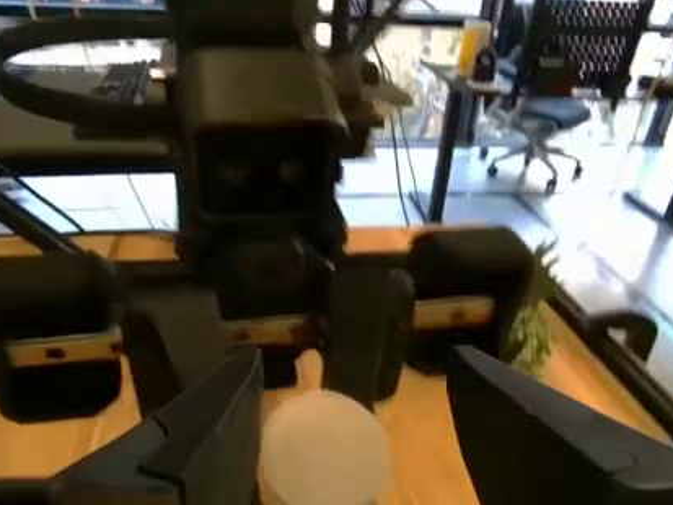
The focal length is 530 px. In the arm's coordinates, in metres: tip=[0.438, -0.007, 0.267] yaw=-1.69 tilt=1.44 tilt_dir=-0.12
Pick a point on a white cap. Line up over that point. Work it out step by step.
White cap: at (323, 445)
Spot straight below the gripper: (358, 427)
Gap right in the image ≈ -0.008 m
Gap up in the image ≈ -0.004 m
Image right, in the arm's axes = (cos(yaw), sin(yaw)) = (cos(-1.69), sin(-1.69)) = (-0.119, -0.993)
Image up, in the arm's axes = (-sin(yaw), cos(yaw)) = (0.993, -0.119)
Move = gap right × image right + gap up × image up = -0.008 × (-0.119, -0.993) + (-0.004) × (0.993, -0.119) = (-0.003, 0.008) m
Goal = tip + move = (0.438, -0.007) + (-0.003, 0.008) = (0.435, 0.001) m
Distance to move = √((-0.003)² + 0.008²) = 0.009 m
Lined up before the move (within 0.02 m)? 0.009 < 0.02, so yes
